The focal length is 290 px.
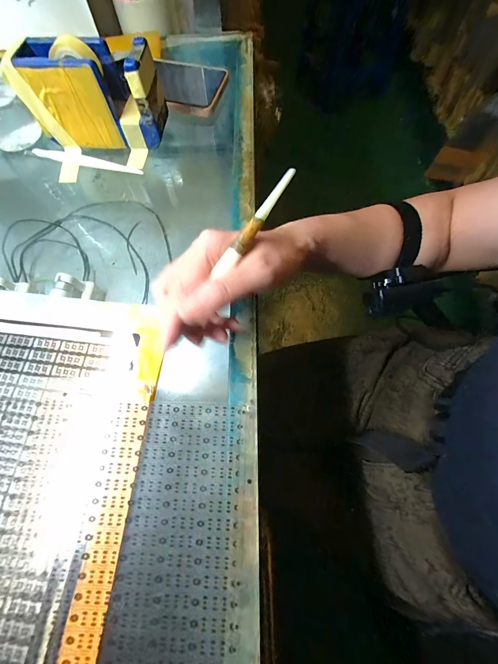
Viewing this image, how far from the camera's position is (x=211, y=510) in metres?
0.199

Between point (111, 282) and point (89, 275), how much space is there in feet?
0.143

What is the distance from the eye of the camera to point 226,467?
0.678 feet

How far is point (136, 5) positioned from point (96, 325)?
455 mm

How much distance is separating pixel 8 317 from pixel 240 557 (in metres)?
0.262

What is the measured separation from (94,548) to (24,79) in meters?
0.401

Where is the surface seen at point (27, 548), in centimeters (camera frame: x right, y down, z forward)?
(-14.4, 13.9, 18.7)

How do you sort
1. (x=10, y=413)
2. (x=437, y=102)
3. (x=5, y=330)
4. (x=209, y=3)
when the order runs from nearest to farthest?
(x=10, y=413)
(x=5, y=330)
(x=209, y=3)
(x=437, y=102)

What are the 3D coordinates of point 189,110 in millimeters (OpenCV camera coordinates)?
(-74, -266, 341)

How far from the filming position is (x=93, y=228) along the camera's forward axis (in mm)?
497

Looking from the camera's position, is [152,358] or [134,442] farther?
[152,358]

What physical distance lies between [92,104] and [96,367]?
26.1 cm

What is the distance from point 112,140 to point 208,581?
410 millimetres

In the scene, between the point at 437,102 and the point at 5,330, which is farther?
the point at 437,102

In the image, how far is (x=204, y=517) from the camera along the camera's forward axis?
197mm

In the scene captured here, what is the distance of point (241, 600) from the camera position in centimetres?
18.6

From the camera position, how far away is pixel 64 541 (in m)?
0.189

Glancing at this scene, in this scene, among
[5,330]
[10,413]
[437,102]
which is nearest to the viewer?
[10,413]

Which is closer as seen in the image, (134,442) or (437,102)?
(134,442)

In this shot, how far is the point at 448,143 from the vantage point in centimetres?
95.4

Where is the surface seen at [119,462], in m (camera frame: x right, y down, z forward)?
(-0.093, 0.092, 0.206)

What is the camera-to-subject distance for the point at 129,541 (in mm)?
191

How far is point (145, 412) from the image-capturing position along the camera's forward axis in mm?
217
